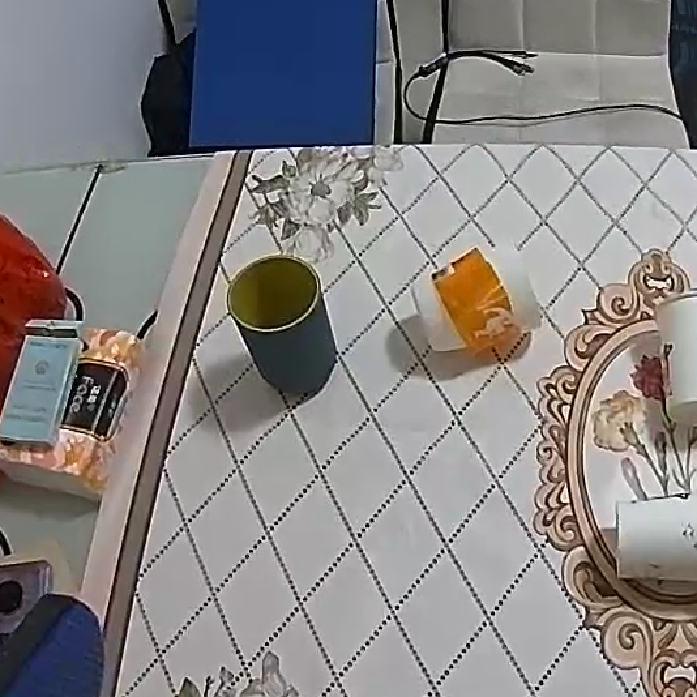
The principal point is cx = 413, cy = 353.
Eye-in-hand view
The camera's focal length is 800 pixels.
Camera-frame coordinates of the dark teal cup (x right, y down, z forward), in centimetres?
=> [-11.3, -5.4, 60.7]
